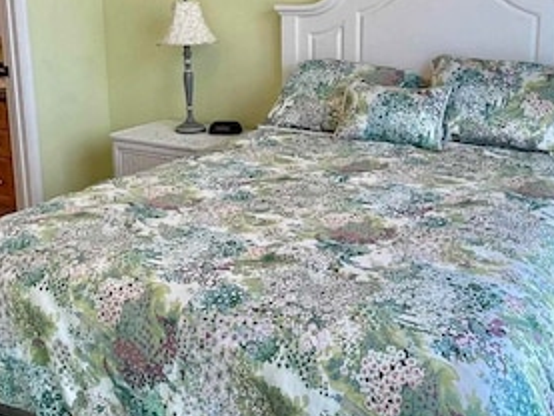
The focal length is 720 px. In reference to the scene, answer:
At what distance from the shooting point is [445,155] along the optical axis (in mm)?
2598

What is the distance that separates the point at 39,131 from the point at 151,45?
2.48ft

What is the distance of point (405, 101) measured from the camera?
8.97 feet

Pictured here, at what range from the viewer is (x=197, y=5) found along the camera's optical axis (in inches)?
140

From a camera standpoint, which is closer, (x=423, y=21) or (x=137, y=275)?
(x=137, y=275)

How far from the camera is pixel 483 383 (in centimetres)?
127

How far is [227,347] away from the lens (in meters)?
1.46

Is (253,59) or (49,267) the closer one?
(49,267)

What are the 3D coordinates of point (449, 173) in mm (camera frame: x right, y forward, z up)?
(572, 2373, 119)

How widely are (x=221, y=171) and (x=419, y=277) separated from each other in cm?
109

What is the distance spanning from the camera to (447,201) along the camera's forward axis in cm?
207

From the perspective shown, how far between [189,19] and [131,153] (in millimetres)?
722

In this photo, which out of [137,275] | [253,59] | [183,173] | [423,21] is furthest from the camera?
[253,59]

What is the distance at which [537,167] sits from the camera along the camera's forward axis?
2.42m

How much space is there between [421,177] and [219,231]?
77 centimetres

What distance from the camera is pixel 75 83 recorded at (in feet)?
13.2

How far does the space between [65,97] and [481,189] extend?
8.45 feet

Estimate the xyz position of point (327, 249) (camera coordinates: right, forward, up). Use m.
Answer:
(0.12, 1.75, -0.09)

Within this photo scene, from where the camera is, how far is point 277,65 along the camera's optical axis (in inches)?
143

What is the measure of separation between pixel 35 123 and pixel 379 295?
2.82 m

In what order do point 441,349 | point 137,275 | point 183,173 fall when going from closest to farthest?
point 441,349 → point 137,275 → point 183,173

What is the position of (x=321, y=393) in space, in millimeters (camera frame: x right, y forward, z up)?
(82, 1358, -331)
